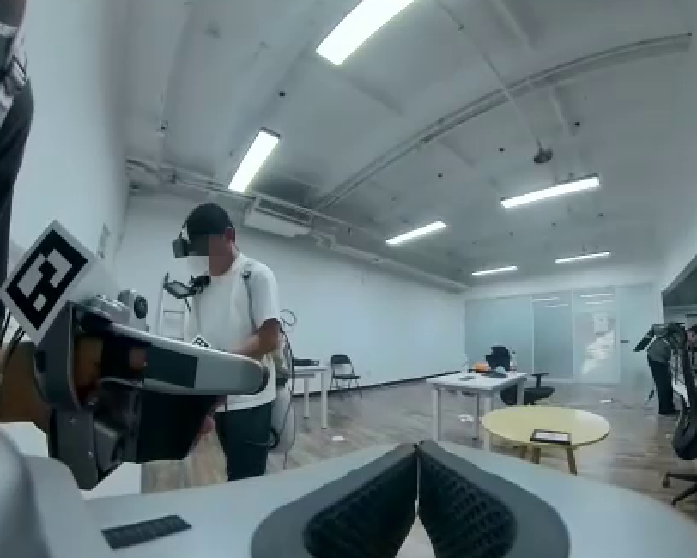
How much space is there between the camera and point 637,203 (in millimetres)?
2961

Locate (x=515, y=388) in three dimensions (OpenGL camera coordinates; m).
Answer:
(1.998, -1.336, -2.515)

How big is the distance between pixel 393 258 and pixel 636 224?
580.9 centimetres

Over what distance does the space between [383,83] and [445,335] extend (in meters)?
6.29

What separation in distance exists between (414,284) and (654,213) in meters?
5.98

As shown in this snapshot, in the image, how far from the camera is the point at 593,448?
1.41m

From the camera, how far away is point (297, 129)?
9.931 ft

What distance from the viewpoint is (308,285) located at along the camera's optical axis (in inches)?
200.19

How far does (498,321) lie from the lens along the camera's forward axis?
21.321 ft

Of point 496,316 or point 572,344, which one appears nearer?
point 572,344

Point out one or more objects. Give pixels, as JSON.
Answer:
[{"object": "round yellow table", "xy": [543, 424]}]

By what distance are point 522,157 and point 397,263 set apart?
3.38 meters

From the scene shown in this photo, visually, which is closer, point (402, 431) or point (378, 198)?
point (402, 431)

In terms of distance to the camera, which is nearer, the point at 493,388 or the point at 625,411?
the point at 493,388

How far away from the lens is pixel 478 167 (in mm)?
3547

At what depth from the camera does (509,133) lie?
274.4 centimetres

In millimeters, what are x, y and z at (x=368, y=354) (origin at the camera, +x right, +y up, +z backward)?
(387, -1624, -5450)

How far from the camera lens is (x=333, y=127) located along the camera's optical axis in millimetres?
2976
